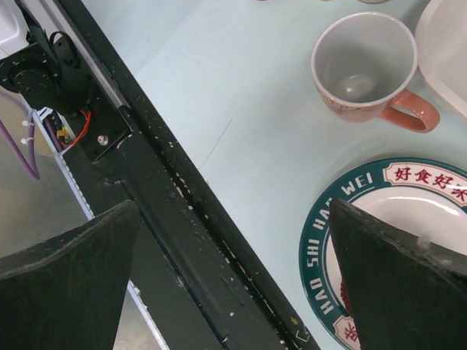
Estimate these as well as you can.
The side of the image the black rail @ (160, 174) must move toward to reach the green-rimmed plate @ (367, 189) is the right.
The green-rimmed plate @ (367, 189) is the target; the vertical direction the pink mug @ (364, 67) needs to travel in the image is down.
In the image, the sideways direction away from the pink mug @ (364, 67) for the gripper is left.
Vertical direction in the photo, the black rail @ (160, 174) to the pink mug @ (364, 67): up.
